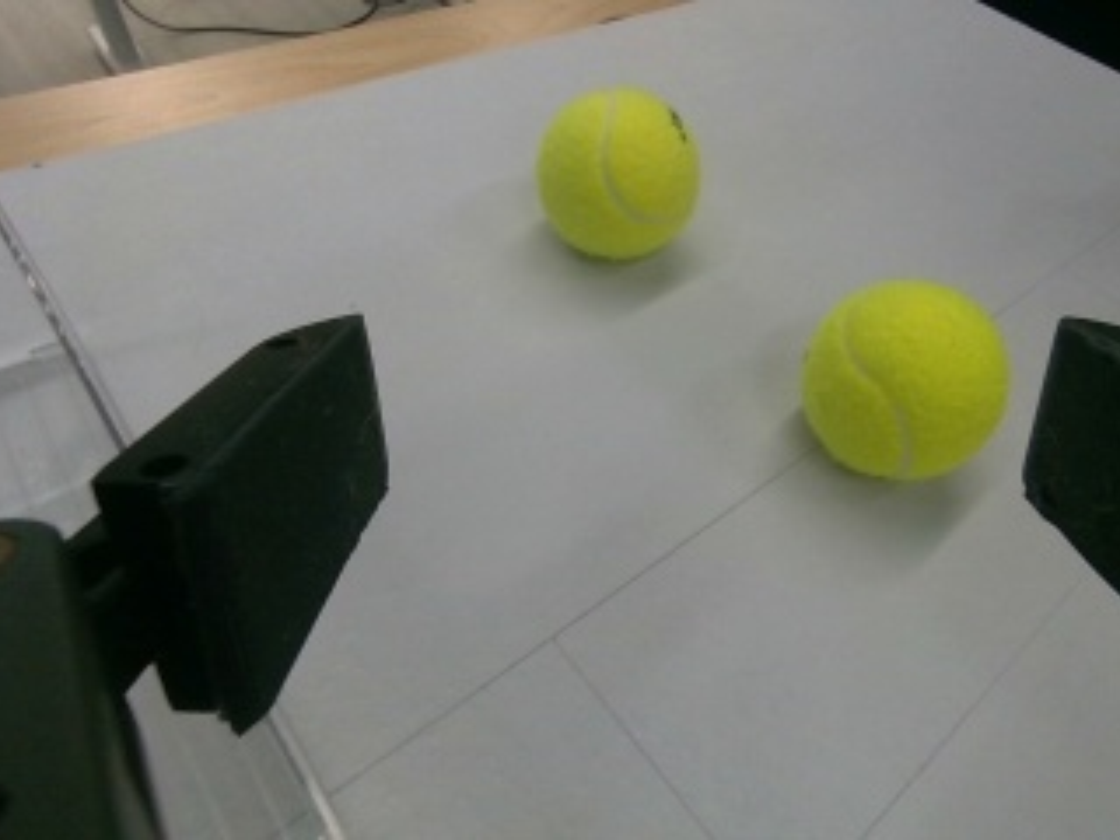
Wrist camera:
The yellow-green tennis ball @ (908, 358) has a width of 6.1 centimetres.
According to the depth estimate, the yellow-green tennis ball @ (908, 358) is 22.5 centimetres from the camera.
